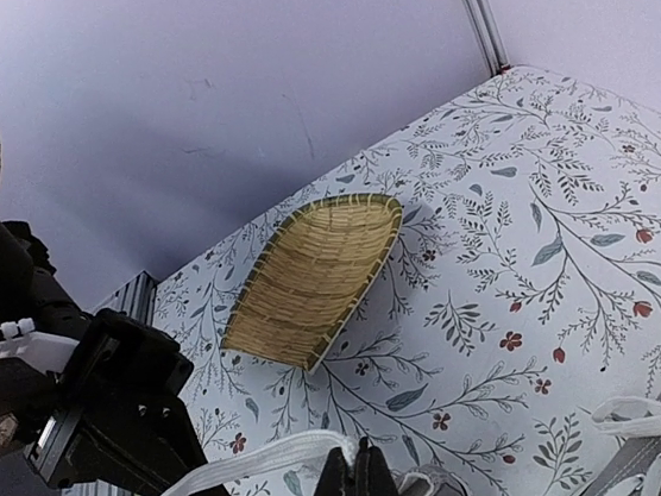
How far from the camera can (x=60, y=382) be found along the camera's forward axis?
0.165 meters

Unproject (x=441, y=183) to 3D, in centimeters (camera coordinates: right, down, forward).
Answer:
(12.7, -7.4, 45.0)

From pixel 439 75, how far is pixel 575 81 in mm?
237

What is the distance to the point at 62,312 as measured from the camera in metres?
0.206

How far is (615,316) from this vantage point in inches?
9.50

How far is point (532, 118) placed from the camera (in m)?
0.453

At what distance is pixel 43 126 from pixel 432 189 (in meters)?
0.583

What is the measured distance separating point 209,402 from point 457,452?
0.255 meters

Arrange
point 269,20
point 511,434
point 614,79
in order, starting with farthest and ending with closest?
point 269,20 → point 614,79 → point 511,434

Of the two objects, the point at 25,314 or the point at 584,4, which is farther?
the point at 584,4

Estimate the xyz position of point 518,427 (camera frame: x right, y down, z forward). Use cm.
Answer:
(12.3, 11.8, 22.9)

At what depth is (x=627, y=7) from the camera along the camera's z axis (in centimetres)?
30.4

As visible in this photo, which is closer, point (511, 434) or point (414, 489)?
point (414, 489)

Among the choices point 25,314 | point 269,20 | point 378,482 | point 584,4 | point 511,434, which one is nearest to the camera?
point 378,482

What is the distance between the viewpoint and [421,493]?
170mm

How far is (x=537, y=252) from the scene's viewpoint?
1.043ft

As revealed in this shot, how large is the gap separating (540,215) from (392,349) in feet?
0.607

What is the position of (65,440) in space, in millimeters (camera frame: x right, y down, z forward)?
(-128, 91, 151)

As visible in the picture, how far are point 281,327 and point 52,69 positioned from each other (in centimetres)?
50.8

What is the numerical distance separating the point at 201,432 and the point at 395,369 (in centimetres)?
20.5

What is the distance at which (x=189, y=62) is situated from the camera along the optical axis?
0.528 meters

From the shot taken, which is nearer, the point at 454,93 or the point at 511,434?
the point at 511,434

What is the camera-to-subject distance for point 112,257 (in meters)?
0.665
